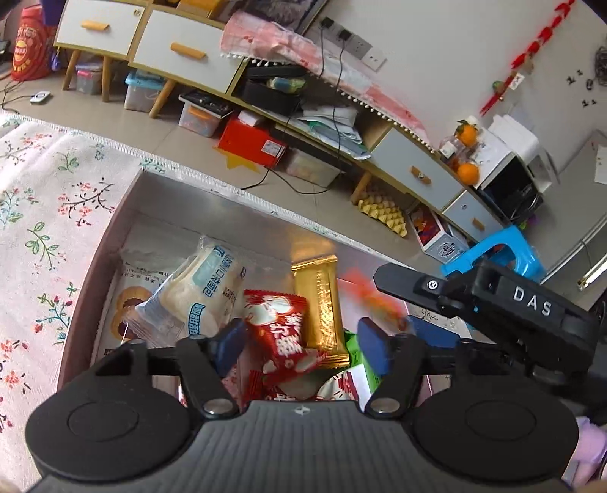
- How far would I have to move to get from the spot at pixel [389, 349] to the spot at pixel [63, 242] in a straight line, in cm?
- 21.0 cm
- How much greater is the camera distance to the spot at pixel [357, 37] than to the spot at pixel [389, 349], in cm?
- 74.0 cm
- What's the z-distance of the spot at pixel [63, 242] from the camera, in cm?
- 14.6 cm
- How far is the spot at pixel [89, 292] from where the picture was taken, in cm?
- 10.8 cm
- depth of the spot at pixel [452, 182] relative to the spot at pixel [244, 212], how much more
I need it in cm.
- 82.3 cm
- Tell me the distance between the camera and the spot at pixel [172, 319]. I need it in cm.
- 13.5 cm
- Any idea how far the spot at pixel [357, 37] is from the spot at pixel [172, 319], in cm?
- 117.2 cm
